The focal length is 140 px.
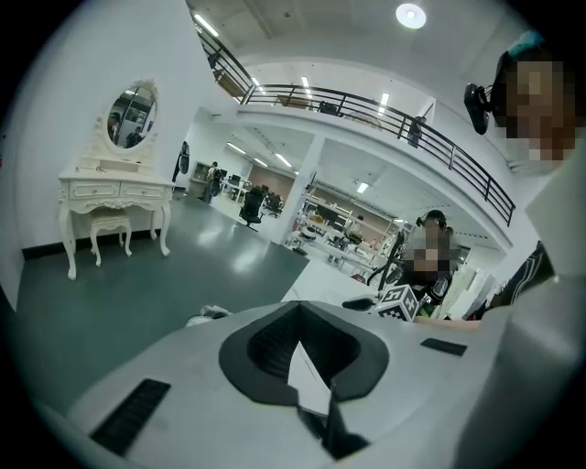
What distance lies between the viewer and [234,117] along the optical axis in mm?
2826

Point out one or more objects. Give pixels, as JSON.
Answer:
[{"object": "white paper scrap", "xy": [307, 374]}]

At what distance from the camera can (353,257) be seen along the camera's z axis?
9.242ft

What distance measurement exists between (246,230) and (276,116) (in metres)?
2.66

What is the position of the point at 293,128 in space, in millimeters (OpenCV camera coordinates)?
(-61, -2213, 2474)

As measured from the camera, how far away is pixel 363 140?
2.13 m

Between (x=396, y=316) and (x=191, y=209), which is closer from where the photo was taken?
(x=396, y=316)

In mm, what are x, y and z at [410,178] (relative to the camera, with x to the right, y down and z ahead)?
(2383, -1181, 2286)

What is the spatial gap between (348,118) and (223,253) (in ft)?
11.63

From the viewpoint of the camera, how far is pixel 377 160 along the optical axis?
241.6cm

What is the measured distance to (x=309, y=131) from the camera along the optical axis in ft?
7.86

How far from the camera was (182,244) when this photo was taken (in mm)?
1467

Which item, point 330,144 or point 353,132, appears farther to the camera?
point 330,144

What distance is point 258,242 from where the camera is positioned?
8.567 ft

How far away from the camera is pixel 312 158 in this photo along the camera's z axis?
2452 mm

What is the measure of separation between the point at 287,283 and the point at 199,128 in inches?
192.29

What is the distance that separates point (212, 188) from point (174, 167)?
301.5 cm

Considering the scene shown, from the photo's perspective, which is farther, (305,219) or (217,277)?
(305,219)
